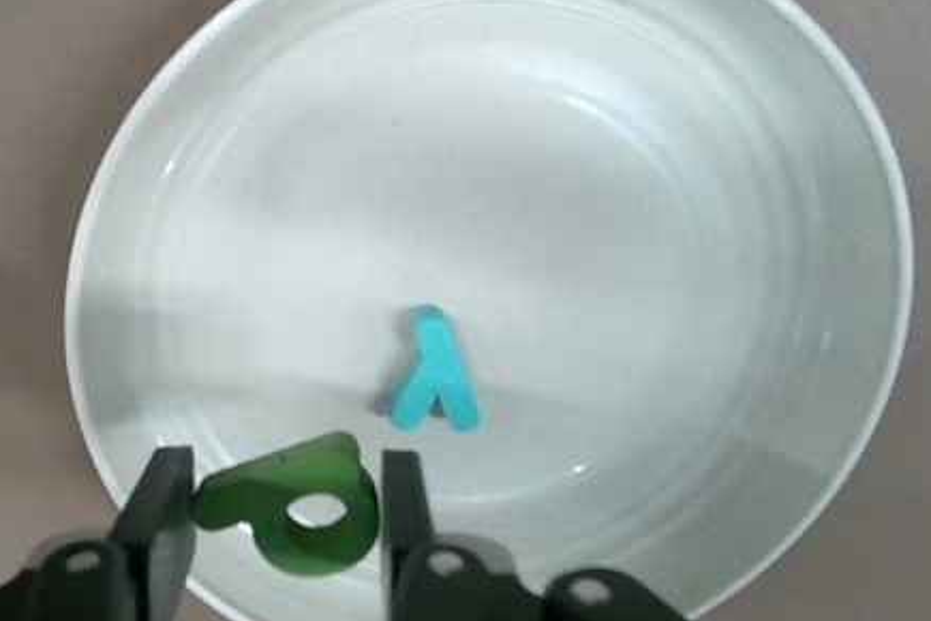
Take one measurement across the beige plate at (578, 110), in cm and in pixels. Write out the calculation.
Physical size ≈ 18.9 cm
Edge pixels: (106, 157), (907, 318)
Size in pixels = √((907 - 106)² + (318 - 157)²) = 817 px
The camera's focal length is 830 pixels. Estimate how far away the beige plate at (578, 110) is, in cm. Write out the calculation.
Depth = focal length × physical size / size in pixels = 830 × 18.9 / 817 = 19.2 cm
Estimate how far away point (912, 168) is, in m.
0.213
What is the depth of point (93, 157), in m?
0.201
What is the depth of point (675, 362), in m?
0.220
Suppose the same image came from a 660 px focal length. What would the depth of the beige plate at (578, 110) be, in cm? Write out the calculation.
Depth = focal length × physical size / size in pixels = 660 × 18.9 / 817 = 15.3 cm
